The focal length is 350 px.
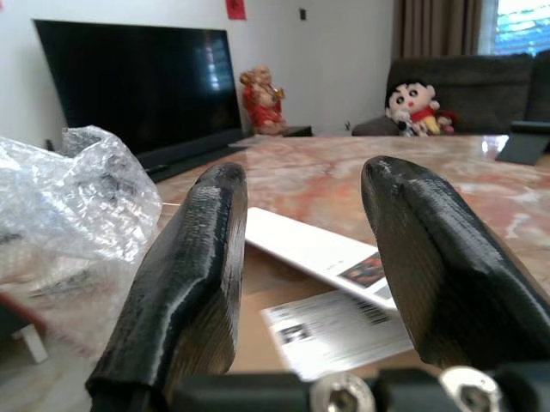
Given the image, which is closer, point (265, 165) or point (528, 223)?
point (528, 223)

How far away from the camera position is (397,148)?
0.81m

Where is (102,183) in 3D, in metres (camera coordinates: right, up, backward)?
(-0.106, 0.011, -0.217)

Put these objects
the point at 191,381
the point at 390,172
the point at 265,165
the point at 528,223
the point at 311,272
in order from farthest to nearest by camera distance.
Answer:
the point at 265,165
the point at 528,223
the point at 311,272
the point at 390,172
the point at 191,381

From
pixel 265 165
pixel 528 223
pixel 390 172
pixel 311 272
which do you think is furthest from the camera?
pixel 265 165

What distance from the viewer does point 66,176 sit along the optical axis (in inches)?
8.12

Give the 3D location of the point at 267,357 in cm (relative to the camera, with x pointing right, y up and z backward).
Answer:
(-0.3, -10.5, -23.2)

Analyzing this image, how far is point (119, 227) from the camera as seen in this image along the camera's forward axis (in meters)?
0.21

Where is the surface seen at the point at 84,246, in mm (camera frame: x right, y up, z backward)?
(-107, -26, -197)

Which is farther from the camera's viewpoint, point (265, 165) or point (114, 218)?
point (265, 165)

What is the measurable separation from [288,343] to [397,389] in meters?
0.21

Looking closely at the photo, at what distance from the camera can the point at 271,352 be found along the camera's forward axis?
0.777ft

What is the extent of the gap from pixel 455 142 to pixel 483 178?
0.908ft

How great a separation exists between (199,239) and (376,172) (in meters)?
0.05

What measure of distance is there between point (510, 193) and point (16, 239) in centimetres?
55.0

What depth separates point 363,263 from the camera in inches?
10.33

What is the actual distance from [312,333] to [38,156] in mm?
213

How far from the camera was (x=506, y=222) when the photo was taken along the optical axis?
400 millimetres

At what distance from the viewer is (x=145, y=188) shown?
0.24 m

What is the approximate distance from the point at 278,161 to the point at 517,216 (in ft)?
1.67

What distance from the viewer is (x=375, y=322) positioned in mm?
250

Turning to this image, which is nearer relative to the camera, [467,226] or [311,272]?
[467,226]

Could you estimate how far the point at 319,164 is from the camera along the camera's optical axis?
0.75 m
